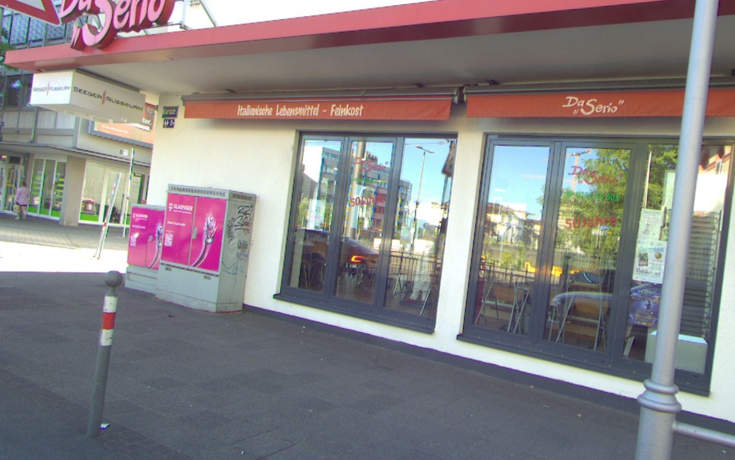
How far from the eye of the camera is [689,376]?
489 centimetres

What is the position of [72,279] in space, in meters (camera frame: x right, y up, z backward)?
(-5.13, -0.85, -10.24)

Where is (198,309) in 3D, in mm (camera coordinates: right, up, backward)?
(-2438, -1128, -8276)

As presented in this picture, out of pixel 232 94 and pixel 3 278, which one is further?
pixel 3 278

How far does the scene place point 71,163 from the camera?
26130 mm

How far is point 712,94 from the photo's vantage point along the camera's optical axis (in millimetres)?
1872

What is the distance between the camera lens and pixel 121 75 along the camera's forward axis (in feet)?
29.9

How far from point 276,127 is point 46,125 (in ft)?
79.2

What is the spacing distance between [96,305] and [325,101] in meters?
4.15

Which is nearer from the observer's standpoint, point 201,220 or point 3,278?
point 201,220

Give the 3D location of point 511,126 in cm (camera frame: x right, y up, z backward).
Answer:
(166, 114, -610)

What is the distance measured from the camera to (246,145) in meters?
8.74

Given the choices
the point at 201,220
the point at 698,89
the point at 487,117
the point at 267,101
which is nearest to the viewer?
the point at 698,89

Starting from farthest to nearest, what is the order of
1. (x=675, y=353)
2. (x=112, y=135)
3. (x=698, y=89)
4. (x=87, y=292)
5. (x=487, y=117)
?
(x=112, y=135) > (x=87, y=292) > (x=487, y=117) > (x=675, y=353) > (x=698, y=89)

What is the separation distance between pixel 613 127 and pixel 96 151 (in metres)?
26.2

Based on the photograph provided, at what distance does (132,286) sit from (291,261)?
10.4 ft

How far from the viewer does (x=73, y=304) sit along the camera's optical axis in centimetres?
787

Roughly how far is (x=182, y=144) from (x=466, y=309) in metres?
5.84

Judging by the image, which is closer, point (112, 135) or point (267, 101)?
point (267, 101)

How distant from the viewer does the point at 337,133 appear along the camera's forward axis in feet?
25.4

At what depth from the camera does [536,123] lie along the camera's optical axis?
235 inches

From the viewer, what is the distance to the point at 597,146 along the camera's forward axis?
5.61 m

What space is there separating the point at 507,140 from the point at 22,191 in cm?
2628
